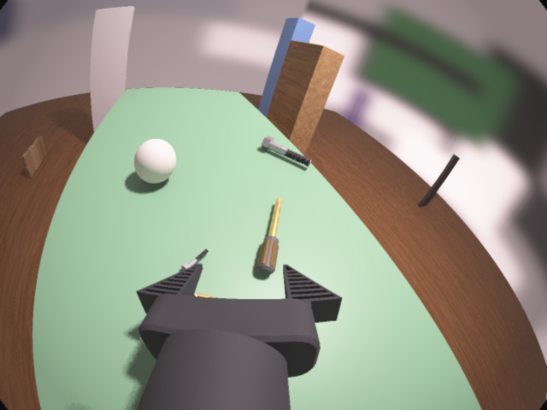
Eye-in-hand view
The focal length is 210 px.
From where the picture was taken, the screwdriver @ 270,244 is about 24cm away.
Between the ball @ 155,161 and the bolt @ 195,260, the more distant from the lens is the ball.
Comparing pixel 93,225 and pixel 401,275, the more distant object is pixel 401,275.
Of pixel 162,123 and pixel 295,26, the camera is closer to pixel 162,123.
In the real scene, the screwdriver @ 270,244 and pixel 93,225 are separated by 23cm, point to point.
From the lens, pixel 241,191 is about 33cm away.
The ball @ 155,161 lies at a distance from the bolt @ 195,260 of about 15cm.
